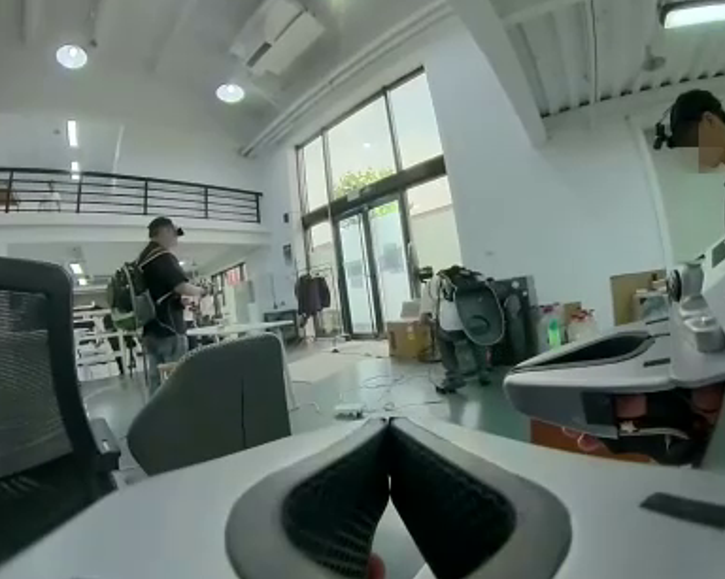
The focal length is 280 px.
Tell me how far into the scene the point at (x=533, y=451) sits, measured from the camera. -> 0.07 m
Is the point at (x=567, y=131) in front of the point at (x=304, y=238), as seen from the camera? -> Yes
Please estimate how far the point at (x=376, y=187) lies from the point at (x=567, y=131). -> 2.94 m
Which object, the point at (x=563, y=210) or the point at (x=150, y=89), has more distance to the camera? -> The point at (x=150, y=89)
how far is the point at (x=304, y=238) from the point at (x=533, y=451) in real life -> 5.83 m
